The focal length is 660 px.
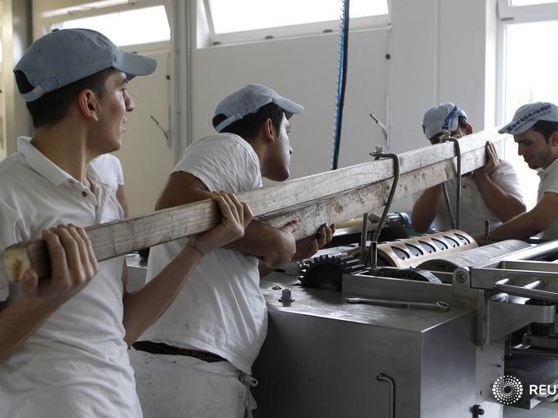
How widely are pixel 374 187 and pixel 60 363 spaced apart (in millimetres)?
966

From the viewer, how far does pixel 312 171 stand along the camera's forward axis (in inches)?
180

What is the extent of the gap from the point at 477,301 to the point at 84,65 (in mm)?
930

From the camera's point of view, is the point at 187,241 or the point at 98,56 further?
the point at 187,241

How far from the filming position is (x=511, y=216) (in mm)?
2589

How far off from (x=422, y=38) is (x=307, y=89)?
2.89 ft

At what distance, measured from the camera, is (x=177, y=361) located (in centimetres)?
130

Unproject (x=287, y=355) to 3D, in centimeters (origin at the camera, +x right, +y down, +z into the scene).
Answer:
(2, 31, 142)

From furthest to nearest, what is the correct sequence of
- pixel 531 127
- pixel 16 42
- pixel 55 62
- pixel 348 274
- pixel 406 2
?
pixel 16 42
pixel 406 2
pixel 531 127
pixel 348 274
pixel 55 62

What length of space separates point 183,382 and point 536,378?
856mm

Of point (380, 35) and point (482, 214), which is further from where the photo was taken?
point (380, 35)

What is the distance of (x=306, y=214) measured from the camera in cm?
147

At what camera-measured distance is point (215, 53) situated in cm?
501

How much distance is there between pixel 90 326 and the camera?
0.96 m

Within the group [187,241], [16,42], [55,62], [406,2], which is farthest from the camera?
[16,42]

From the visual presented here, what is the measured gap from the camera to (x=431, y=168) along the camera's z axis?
1.98 m

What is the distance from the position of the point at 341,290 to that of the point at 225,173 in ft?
1.62

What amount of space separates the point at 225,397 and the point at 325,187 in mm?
487

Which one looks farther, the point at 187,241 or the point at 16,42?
the point at 16,42

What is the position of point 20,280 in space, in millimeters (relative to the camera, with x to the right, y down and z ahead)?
(-293, 82, 746)

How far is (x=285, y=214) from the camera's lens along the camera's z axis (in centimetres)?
141

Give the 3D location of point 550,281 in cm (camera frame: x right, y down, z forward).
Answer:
(55, 15, 134)

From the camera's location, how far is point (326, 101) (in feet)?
14.6
